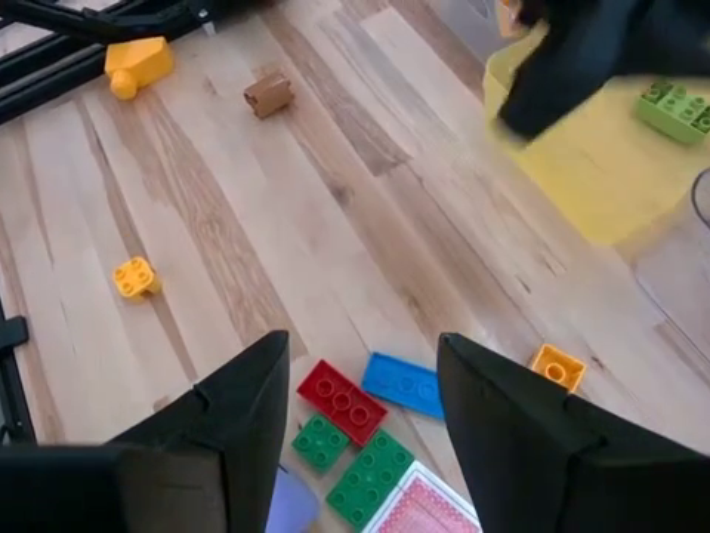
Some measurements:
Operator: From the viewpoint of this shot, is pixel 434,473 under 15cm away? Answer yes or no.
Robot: No
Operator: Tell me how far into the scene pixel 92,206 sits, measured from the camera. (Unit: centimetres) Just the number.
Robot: 46.1
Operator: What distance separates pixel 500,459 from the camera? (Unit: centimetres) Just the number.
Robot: 7.8
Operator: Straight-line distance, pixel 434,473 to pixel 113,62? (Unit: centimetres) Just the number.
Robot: 50.8
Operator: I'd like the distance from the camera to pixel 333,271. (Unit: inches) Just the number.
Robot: 16.5
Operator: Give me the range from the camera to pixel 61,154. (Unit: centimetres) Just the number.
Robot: 49.0
